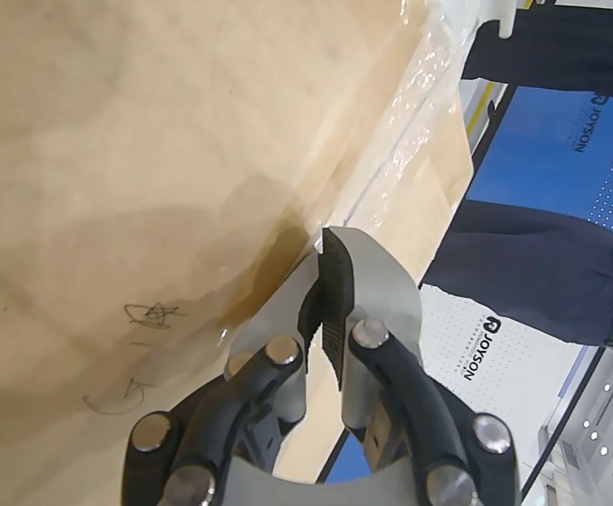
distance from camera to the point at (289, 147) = 4.0 inches
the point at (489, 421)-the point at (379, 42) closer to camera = the point at (489, 421)
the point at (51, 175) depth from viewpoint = 2.5 inches
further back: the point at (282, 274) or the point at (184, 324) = the point at (282, 274)
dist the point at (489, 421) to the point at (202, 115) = 3.5 inches
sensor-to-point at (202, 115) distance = 3.1 inches
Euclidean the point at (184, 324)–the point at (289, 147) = 2.3 inches
